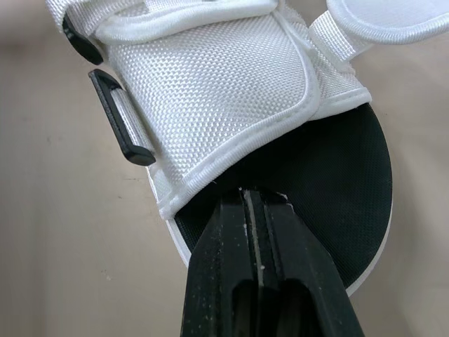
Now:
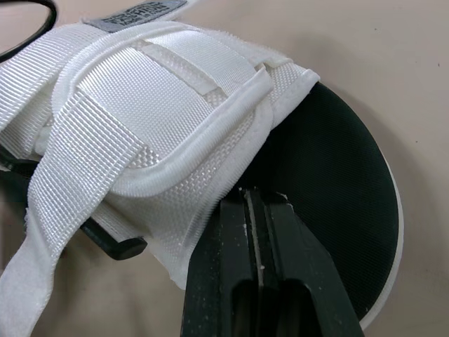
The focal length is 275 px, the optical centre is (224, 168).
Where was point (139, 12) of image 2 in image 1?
out of view
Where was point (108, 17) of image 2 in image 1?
out of view
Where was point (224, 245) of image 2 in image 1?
on the gripper
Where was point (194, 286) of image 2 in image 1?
on the gripper
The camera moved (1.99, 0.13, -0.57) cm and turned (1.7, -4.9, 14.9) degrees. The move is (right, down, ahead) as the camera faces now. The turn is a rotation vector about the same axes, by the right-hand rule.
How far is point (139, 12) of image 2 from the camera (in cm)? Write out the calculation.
Match in image 1: out of view, so can't triangulate
Estimated depth ≈ 11.7 cm
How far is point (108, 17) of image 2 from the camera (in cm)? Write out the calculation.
Match in image 1: out of view, so can't triangulate
Estimated depth ≈ 11.0 cm
